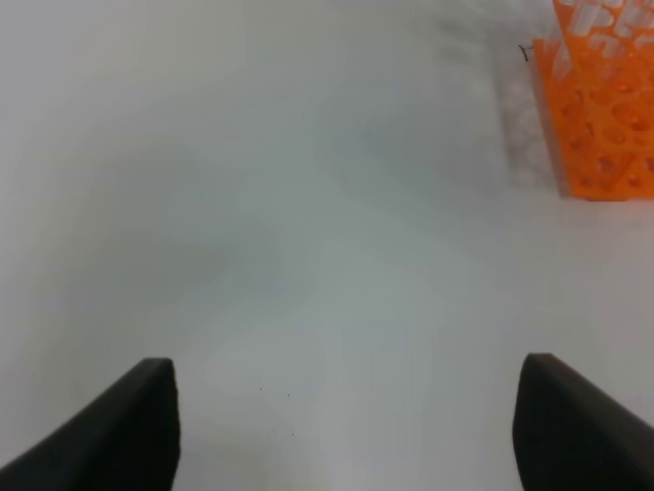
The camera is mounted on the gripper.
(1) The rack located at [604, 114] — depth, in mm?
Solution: 248
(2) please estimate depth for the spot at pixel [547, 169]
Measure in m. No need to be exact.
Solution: 0.29
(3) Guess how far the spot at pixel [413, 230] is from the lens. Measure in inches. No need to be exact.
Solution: 11
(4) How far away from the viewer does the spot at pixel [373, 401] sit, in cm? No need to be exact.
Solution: 24
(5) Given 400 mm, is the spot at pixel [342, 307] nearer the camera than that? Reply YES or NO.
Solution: YES
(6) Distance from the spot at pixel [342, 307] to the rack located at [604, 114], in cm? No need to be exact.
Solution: 13
